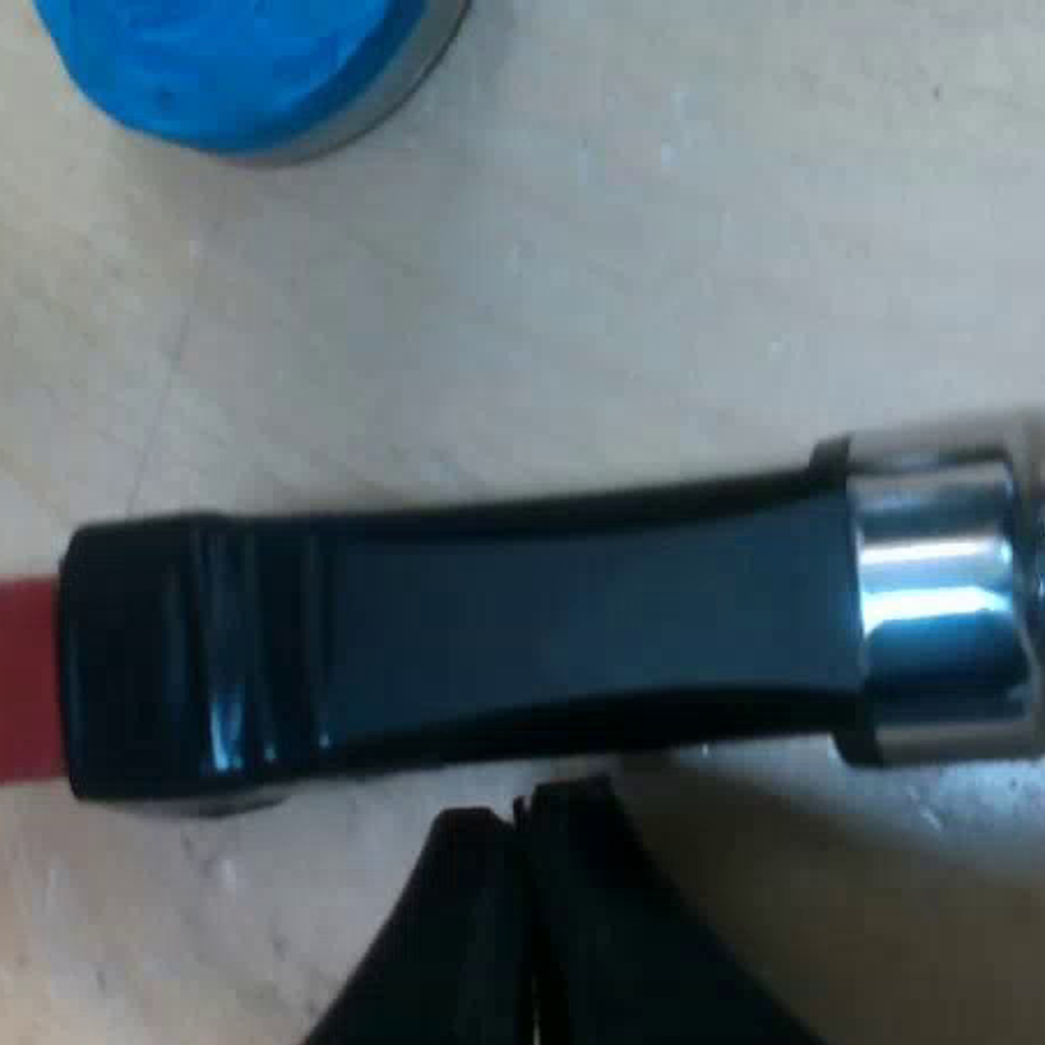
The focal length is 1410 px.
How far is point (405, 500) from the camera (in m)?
0.144
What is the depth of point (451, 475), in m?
0.142
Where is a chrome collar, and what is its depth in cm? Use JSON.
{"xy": [935, 602], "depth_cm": 9.8}
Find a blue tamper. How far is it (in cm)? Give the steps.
Position in the image: (241, 58)
Endpoints: (72, 80), (424, 80)
Apparent span = 424 − 72 = 352 px
Real span ≈ 3.7 cm
Distance from the camera = focal length × real span / apparent span = 1410 × 3.7 / 352 = 14.8 cm
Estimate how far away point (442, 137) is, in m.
0.143
